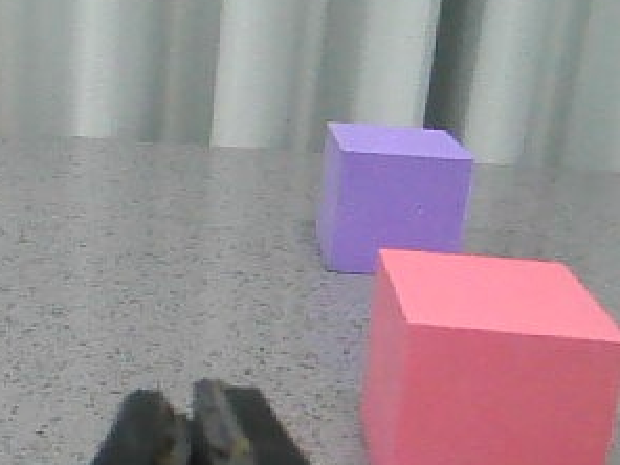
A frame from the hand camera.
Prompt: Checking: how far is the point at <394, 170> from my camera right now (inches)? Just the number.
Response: 19.0

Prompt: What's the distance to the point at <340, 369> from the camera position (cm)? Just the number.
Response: 39.1

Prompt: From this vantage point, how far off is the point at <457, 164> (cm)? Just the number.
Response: 48.5

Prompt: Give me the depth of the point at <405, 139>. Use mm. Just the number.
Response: 509

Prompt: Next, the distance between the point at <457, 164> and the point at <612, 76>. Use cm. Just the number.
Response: 31.0

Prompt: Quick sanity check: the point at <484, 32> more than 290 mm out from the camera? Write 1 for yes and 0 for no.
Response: 1

